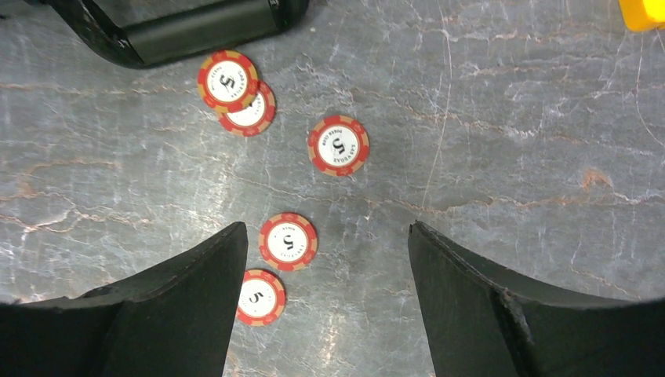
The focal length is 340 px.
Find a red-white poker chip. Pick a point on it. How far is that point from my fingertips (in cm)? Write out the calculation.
Where the fingertips would meet: at (327, 227), depth ≈ 15.0 cm
Red-white poker chip: at (262, 302), depth ≈ 23.3 cm
Ahead = object depth − fingertip depth = 23.3 − 15.0 = 8.3 cm
Right of the fingertips ≈ -4.6 cm
Down from the fingertips ≈ 6.1 cm
Total distance = √(ahead² + right² + down²) = √(8.3² + (-4.6)² + 6.1²) = 11.3 cm
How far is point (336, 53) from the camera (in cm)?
22.1
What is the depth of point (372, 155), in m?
0.225
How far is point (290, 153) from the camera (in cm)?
22.7
